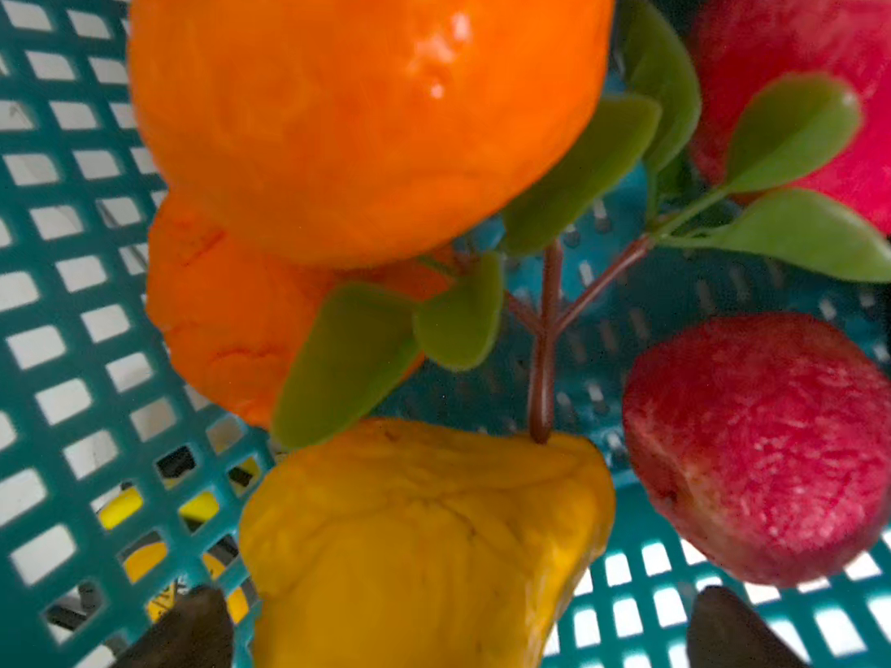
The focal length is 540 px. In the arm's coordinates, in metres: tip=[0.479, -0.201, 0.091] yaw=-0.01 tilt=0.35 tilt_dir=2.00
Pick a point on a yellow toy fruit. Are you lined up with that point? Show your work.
Yellow toy fruit: at (410, 622)
Going straight down, the gripper lands at: (456, 621)
Error right in the image ≈ -0.006 m
Error up in the image ≈ 0.005 m
Image right, in the arm's axes = (cos(yaw), sin(yaw)) = (cos(-0.01), sin(-0.01)) = (1.000, -0.010)
Image up, in the arm's axes = (-sin(yaw), cos(yaw)) = (0.010, 1.000)
Move = error right · image right + error up · image up = -0.006 · (1.000, -0.010) + 0.005 · (0.010, 1.000) = (-0.006, 0.005) m
Goal = tip + move = (0.479, -0.201) + (-0.006, 0.005) = (0.473, -0.196) m
Length of the move = √((-0.006)² + 0.005²) = 0.008 m
Lined up (within 0.02 m)? 0.008 < 0.02, so yes
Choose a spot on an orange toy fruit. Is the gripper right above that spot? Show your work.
Orange toy fruit: at (366, 39)
Going straight down, the gripper lands at: (456, 621)
Error right in the image ≈ -0.005 m
Error up in the image ≈ 0.082 m
Image right, in the arm's axes = (cos(yaw), sin(yaw)) = (cos(-0.01), sin(-0.01)) = (1.000, -0.010)
Image up, in the arm's axes = (-sin(yaw), cos(yaw)) = (0.010, 1.000)
Move = error right · image right + error up · image up = -0.005 · (1.000, -0.010) + 0.082 · (0.010, 1.000) = (-0.004, 0.082) m
Goal = tip + move = (0.479, -0.201) + (-0.004, 0.082) = (0.475, -0.119) m
Length of the move = √((-0.004)² + 0.082²) = 0.082 m
Lined up (within 0.02 m)? 0.082 ≥ 0.02, so no
